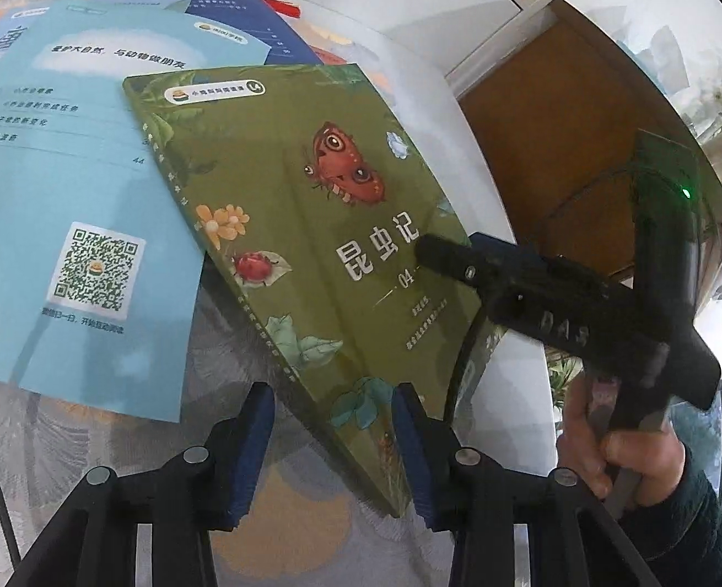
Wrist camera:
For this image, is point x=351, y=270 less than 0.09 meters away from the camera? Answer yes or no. no
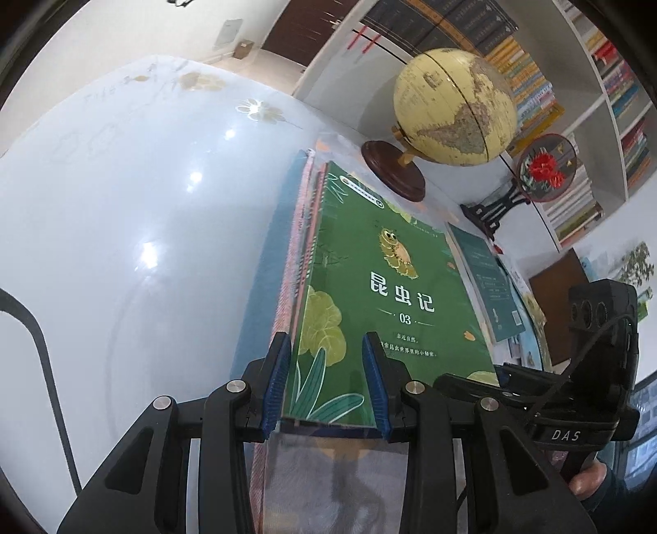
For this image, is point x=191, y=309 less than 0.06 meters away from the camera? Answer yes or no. no
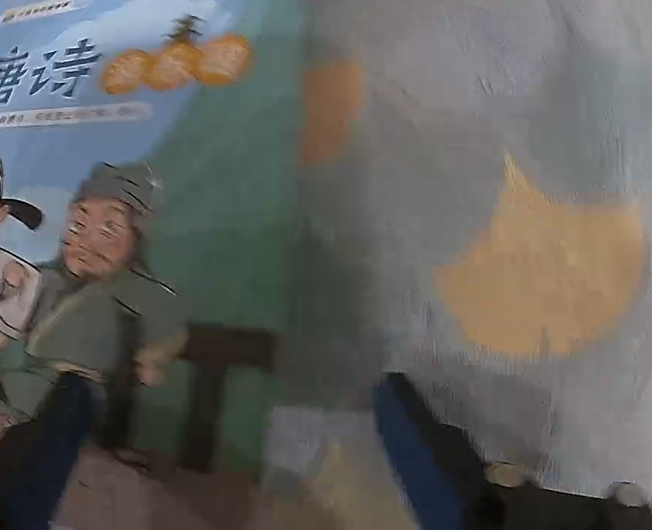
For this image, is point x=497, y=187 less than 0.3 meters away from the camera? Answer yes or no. yes
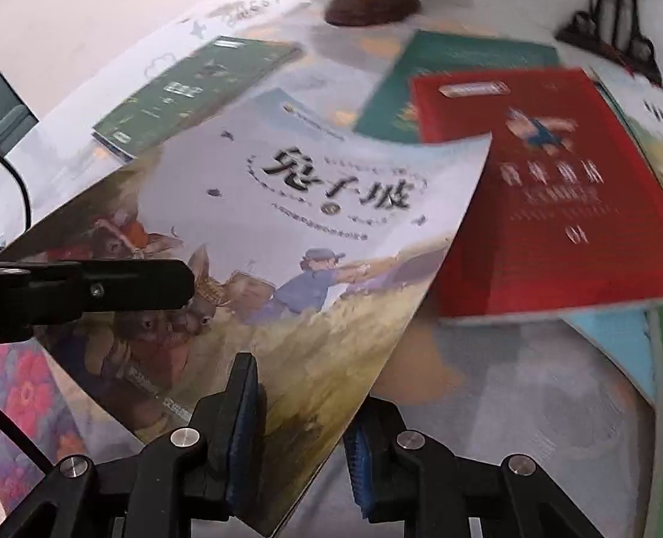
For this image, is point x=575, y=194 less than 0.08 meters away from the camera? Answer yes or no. no
